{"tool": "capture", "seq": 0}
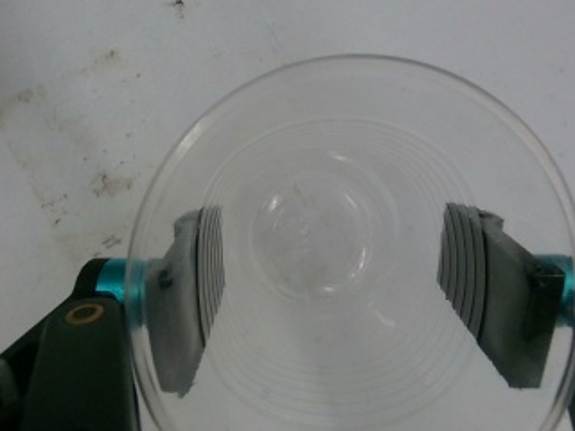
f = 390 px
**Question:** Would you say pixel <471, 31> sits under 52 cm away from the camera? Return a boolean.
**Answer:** true

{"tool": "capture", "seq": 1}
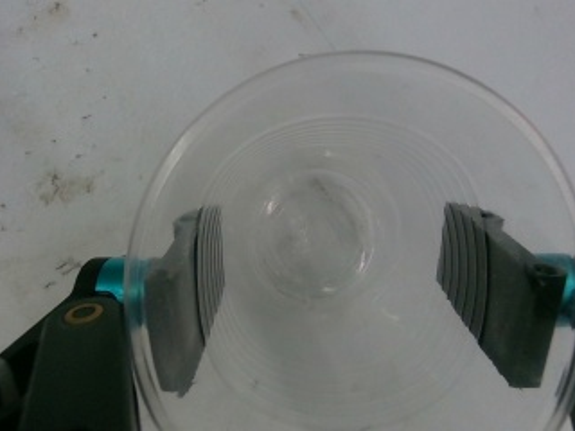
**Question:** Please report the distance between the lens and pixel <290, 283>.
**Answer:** 13.7 cm

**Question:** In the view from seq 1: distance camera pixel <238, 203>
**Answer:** 13.9 cm

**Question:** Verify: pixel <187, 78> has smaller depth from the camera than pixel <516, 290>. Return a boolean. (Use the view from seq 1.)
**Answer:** false

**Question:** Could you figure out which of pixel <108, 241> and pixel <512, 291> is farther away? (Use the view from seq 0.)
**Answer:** pixel <108, 241>

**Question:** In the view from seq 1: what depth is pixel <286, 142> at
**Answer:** 14.1 cm

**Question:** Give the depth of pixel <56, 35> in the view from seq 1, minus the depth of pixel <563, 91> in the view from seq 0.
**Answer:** -7.8 cm

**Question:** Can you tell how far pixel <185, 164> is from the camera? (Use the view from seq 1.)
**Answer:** 14.5 cm

